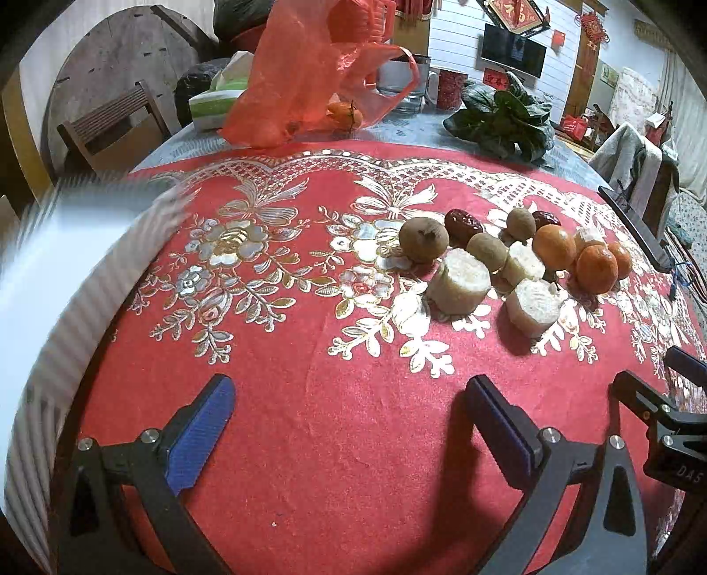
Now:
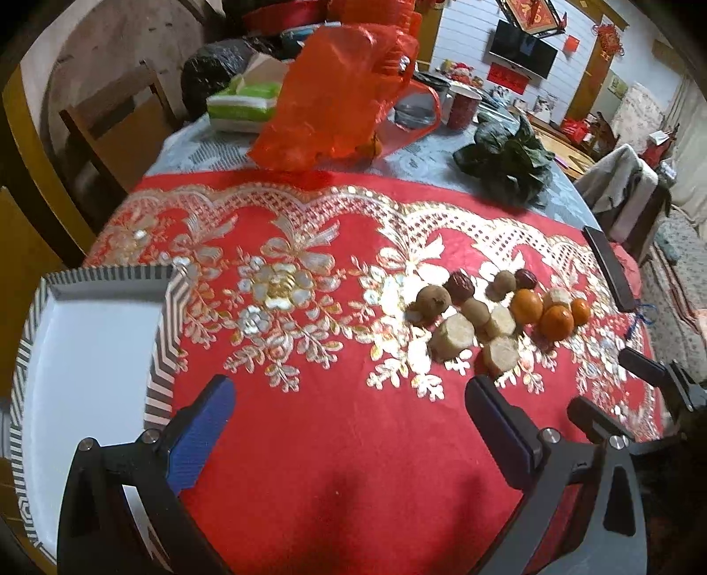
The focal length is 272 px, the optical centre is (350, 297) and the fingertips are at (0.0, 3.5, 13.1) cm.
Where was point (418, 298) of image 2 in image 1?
[401, 235]
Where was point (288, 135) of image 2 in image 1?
[256, 106]
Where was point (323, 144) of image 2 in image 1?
[293, 112]
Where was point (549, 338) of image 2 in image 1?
[590, 290]
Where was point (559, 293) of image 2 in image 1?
[591, 232]
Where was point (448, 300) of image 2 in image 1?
[443, 234]
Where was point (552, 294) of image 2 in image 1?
[583, 235]
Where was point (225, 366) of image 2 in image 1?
[151, 334]
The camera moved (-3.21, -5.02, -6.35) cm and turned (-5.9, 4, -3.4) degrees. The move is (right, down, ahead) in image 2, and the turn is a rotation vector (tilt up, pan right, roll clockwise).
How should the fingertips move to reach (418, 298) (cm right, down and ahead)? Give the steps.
Match in image 1: (401, 235)
Lens distortion: small
Without the rotation = (401, 235) rotated by (5.9, -4, 3.4) degrees = (387, 208)
Disparity in y = 208 - 298 = -90 px
Pixels from centre = 208 - 297 = -89 px
Depth = (focal length * move down - pixels from centre * move ahead) / disparity = (272 * (-5.02) - (-89) * (-6.35)) / (-90) = (-1365.44 - 565.15) / (-90) = -1930.59 / (-90) = 21.5 cm
Right of the camera = (x - centre x) * depth / focal length = (418 - 350) * 21.5 / 272 = 5.4 cm
Down from the camera = (y - centre y) * depth / focal length = (298 - 297) * 21.5 / 272 = 0.1 cm
From the fingertips = (right, down, depth) - fingertips = (5.4, 0.1, 21.5) - (0.0, 3.5, 13.1) = (5.4, -3.4, 8.4) cm
Between the fingers? no
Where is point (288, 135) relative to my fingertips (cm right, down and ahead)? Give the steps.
Match in image 1: (256, 106)
Lens distortion: too large to triangulate
Depth: about 26.2 cm
Right of the camera: about -7.0 cm
Down from the camera: about -18.3 cm
From the fingertips = (right, down, depth) - fingertips = (-7.0, -18.3, 26.2) - (0.0, 3.5, 13.1) = (-7.0, -21.8, 13.1) cm
Between the fingers? no
